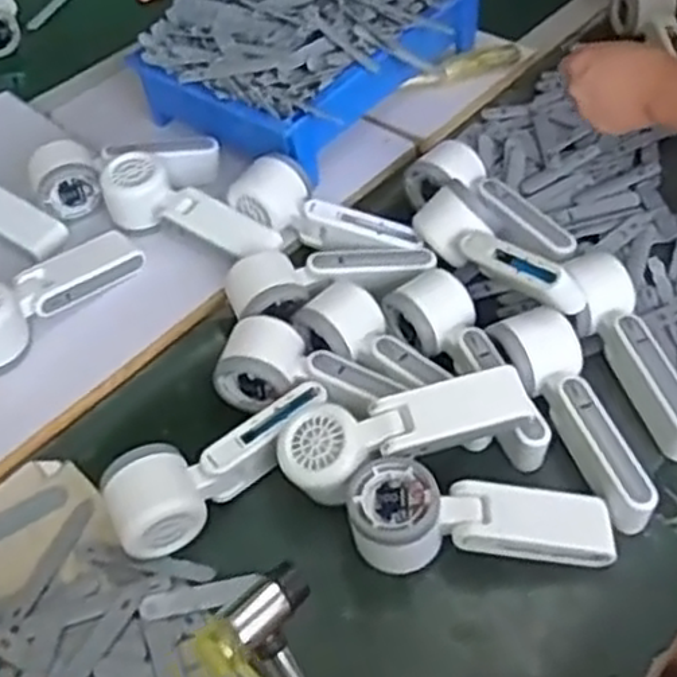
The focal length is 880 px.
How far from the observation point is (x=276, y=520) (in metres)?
0.603

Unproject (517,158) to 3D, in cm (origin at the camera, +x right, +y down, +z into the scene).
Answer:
(16.5, -16.6, 80.6)

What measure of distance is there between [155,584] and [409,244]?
0.320m

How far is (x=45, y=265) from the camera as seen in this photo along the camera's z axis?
2.279 ft

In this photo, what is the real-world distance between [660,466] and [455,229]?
227 millimetres

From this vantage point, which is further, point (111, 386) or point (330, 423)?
point (111, 386)

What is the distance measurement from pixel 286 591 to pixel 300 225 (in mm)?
380

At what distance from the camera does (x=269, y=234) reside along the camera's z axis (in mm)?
716

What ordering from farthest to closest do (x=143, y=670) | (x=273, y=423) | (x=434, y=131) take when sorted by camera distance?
(x=434, y=131), (x=273, y=423), (x=143, y=670)

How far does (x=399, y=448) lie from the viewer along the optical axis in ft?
1.919

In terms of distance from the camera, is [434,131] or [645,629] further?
[434,131]

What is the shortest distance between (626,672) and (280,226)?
1.320 feet

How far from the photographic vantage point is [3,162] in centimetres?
81.1

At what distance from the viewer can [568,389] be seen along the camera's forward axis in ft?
2.022

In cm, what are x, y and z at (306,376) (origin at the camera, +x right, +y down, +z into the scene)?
(-2.3, 2.6, 64.1)

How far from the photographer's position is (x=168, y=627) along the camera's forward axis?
564 mm

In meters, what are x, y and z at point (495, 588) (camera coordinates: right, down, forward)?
(0.100, 0.158, 0.582)

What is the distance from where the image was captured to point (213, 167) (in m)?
0.778

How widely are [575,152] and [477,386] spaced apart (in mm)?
316

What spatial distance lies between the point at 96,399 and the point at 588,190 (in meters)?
0.454

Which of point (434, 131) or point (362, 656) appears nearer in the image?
point (362, 656)

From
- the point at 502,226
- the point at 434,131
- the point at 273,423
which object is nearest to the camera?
the point at 273,423

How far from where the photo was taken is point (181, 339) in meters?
0.705
